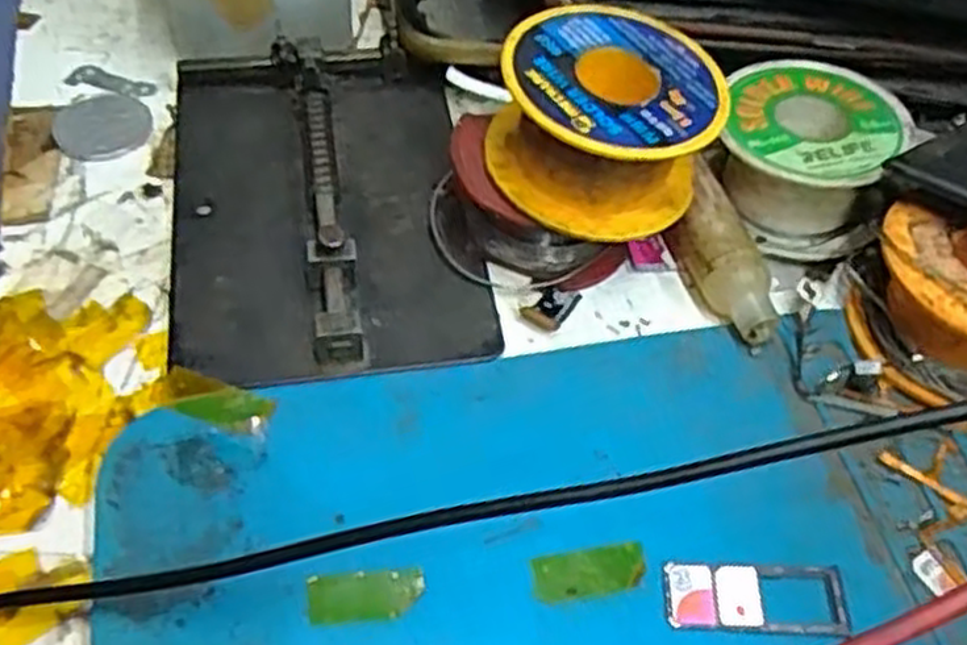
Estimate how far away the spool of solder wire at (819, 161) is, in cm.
26.9
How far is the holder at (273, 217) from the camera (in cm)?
25.8
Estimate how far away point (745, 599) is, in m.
0.20
